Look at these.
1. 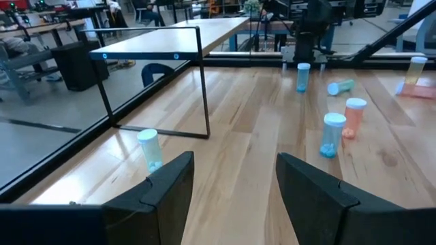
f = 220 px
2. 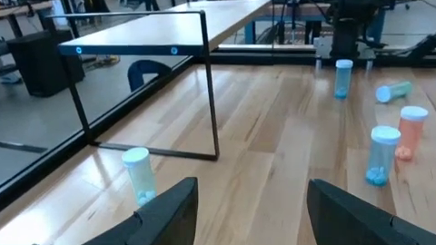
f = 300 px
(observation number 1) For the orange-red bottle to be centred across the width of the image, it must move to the left.
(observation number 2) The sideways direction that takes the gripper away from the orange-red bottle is left.
